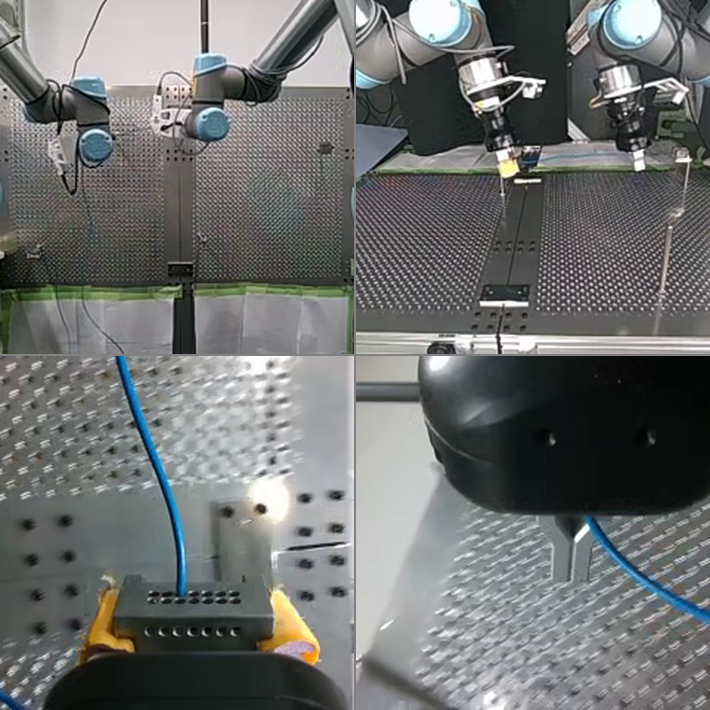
> Work out how far point (163, 447) is from the camera's viewpoint. In cm, please. Roughly is fine. Spell it out.
Thirty-eight centimetres
> What's the spatial distance between point (313, 471) and point (183, 454)? In cm, please. Roughly is fine. Spell it out.
Twelve centimetres
> distance from camera to point (183, 454)? In cm, please. Roughly is fine. Spell it out.
Thirty-eight centimetres
> For this image, determine the depth of point (65, 489). In cm, please. Roughly is fine. Spell it out.
Thirty-eight centimetres
> Guess how far point (313, 471) is from the lens. In cm, please. Roughly is fine. Spell it out.
Forty centimetres
> How far back from the lens is point (54, 447)? In cm, please. Roughly is fine. Spell it out.
Thirty-seven centimetres
> How far off is point (24, 678) from whoever took this picture? In cm, please. Roughly is fine. Spell it out.
Thirty-nine centimetres
> How far is point (74, 606) from me, looking through this camera? In cm, please. Roughly is fine. Spell it out.
Thirty-nine centimetres
